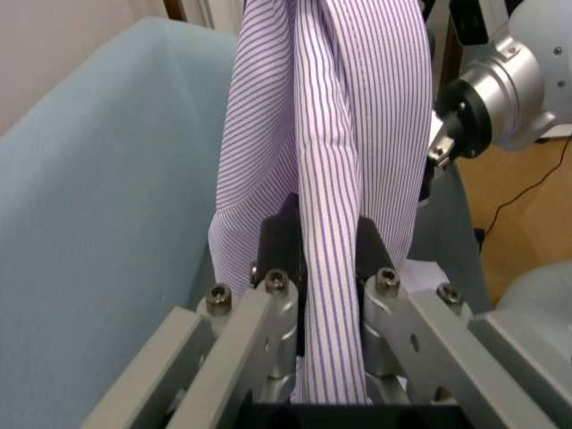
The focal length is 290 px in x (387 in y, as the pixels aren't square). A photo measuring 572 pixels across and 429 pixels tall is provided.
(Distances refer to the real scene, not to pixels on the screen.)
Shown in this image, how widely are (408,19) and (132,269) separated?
1.797 ft

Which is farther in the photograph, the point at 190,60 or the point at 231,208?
the point at 190,60

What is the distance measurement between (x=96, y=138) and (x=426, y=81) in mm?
529

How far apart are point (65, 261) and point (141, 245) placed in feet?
0.48

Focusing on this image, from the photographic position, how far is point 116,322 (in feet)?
1.65

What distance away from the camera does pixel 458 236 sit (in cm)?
59.0

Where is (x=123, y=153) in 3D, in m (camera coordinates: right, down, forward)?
(-0.295, -0.088, 0.535)

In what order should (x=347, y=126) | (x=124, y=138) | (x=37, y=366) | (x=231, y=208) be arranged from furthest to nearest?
(x=124, y=138) → (x=37, y=366) → (x=231, y=208) → (x=347, y=126)

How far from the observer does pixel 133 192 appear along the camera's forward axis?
54.9 centimetres

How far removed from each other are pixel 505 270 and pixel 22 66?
1.30 m

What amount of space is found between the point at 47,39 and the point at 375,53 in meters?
0.65

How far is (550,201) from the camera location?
1.06 metres

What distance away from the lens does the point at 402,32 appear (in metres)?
0.14

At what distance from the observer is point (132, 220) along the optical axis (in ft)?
1.79

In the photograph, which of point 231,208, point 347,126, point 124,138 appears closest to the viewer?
point 347,126

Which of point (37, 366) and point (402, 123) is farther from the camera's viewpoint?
point (37, 366)

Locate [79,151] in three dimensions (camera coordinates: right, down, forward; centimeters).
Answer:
(-33.0, -7.9, 46.8)

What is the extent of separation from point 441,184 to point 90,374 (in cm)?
74.5

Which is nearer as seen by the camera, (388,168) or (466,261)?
(388,168)

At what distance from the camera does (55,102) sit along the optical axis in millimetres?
489

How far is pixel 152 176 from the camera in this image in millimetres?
593

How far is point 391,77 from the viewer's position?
140 millimetres

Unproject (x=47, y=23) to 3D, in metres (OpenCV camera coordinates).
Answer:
(-0.437, -0.269, 0.536)
